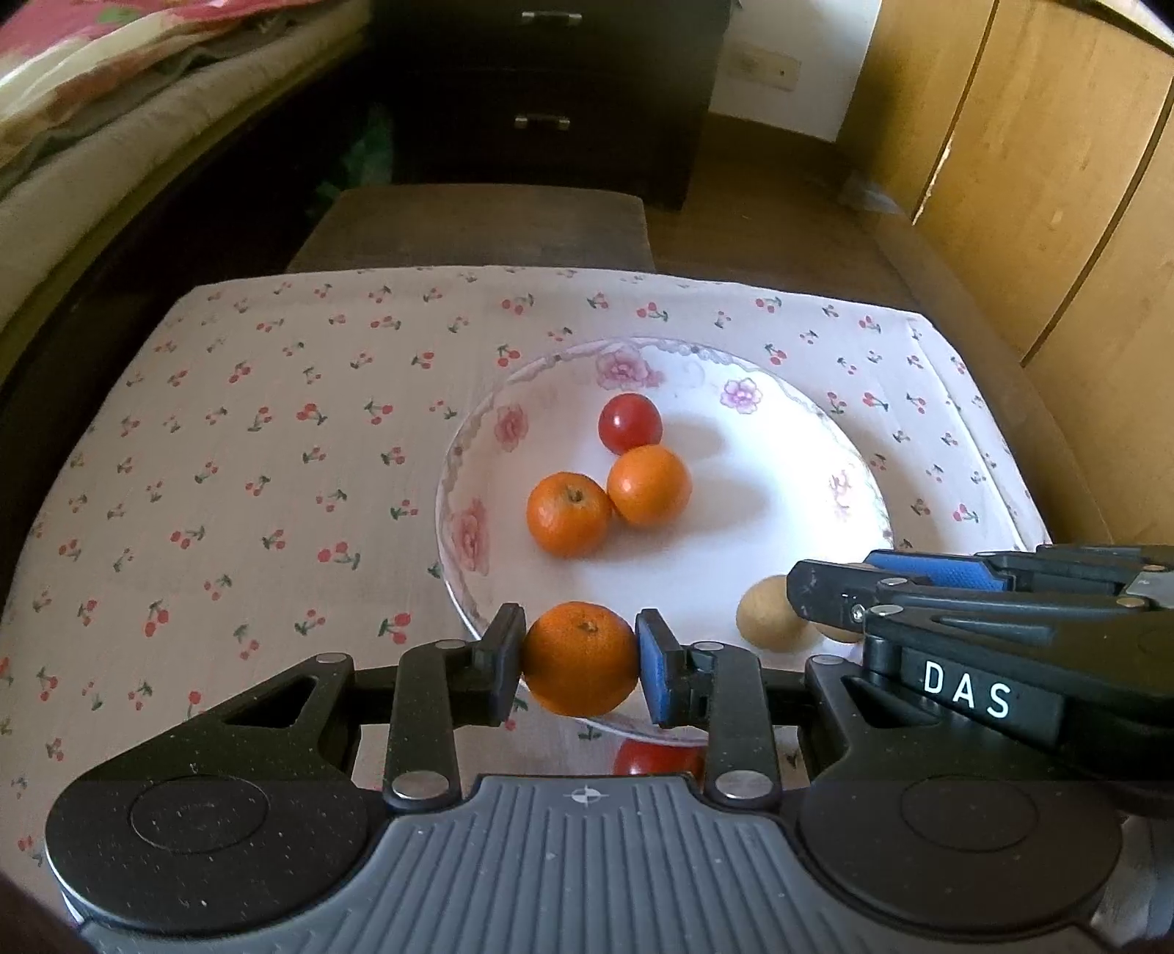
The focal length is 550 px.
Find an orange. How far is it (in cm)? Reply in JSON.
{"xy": [580, 657], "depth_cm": 13.3}
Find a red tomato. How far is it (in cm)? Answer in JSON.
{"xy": [629, 422], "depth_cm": 23.1}
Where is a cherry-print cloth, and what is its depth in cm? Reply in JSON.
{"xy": [238, 518], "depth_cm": 21.4}
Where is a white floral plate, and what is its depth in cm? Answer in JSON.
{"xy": [784, 488], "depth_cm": 24.3}
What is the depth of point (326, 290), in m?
0.309
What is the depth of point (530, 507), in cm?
21.0
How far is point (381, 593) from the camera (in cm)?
20.6
